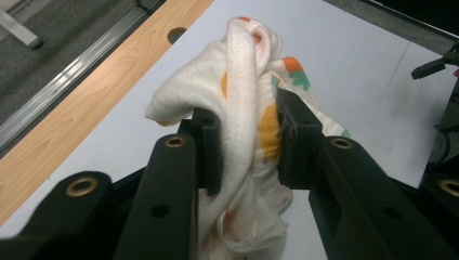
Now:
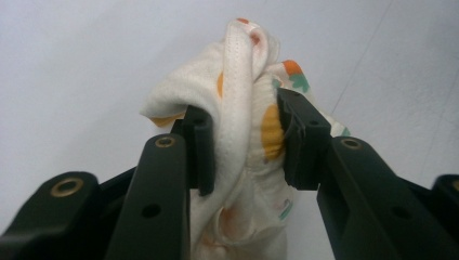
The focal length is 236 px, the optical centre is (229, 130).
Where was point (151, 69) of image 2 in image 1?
hidden
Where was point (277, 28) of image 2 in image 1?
hidden
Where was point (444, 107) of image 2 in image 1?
[368, 128]
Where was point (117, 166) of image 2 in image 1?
hidden
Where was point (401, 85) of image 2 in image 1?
[343, 117]
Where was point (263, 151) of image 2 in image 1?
[262, 151]
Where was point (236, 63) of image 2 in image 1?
moved
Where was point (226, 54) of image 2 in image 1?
moved
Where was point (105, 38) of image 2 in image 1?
hidden
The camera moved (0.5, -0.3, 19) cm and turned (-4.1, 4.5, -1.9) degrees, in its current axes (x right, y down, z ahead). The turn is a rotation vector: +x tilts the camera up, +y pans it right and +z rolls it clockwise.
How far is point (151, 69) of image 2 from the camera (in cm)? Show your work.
In image 1: hidden, so can't triangulate
Depth ≈ 19.9 cm
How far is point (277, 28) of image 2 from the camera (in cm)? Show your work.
In image 1: hidden, so can't triangulate
Depth ≈ 22.6 cm
